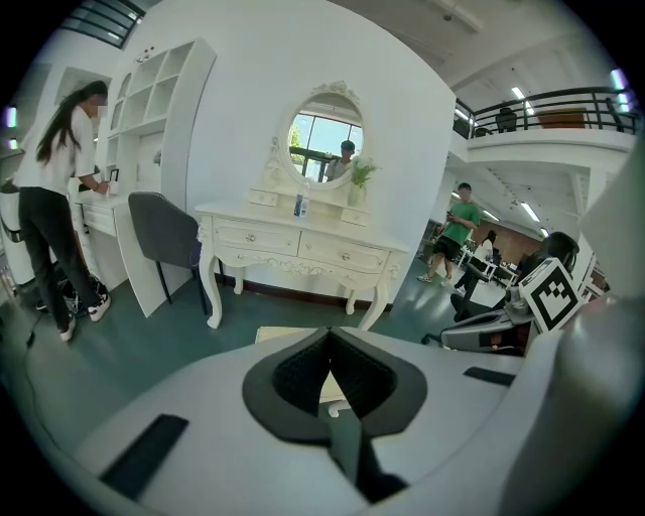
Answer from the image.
The distance from the camera to the point at column 392, row 311 exceeds that to the point at column 201, row 346 by 0.71 m.
The point at column 429, row 138 lies at roughly 0.79 m from the camera.
The depth of the point at column 271, row 300 is 1.19 m.
The point at column 434, row 306 lies at roughly 1.60 m from the camera.
